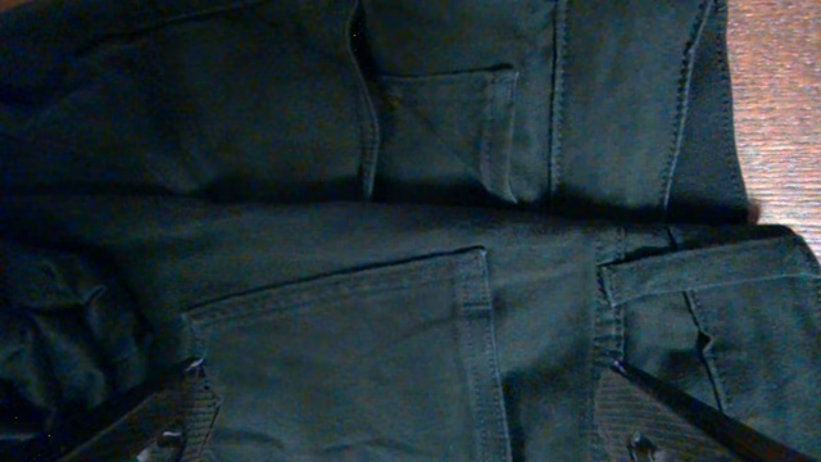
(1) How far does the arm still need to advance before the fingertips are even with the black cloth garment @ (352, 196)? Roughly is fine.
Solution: About 9 cm
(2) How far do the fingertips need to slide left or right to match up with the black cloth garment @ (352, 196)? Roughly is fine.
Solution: 2 cm to the left
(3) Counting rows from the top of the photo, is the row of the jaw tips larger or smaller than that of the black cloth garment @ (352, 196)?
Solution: Larger
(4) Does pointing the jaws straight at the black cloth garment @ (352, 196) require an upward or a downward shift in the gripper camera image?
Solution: Up
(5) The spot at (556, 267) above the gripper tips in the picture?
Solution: Yes
